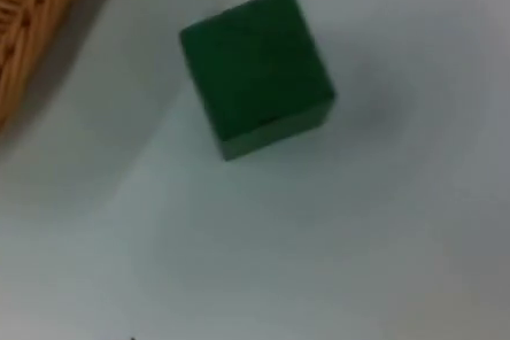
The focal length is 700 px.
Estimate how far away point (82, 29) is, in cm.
33.6
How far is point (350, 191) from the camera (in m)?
0.313
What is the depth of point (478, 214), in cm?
30.7
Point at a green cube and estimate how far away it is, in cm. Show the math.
Location: (255, 64)
Edge pixels: (234, 8), (284, 137)
Size in the image = sqrt((284 - 234)^2 + (137 - 8)^2) = 138 px
Actual size ≈ 5.9 cm
Depth = focal length * actual size / size in the image = 700 * 5.9 / 138 = 29.9 cm
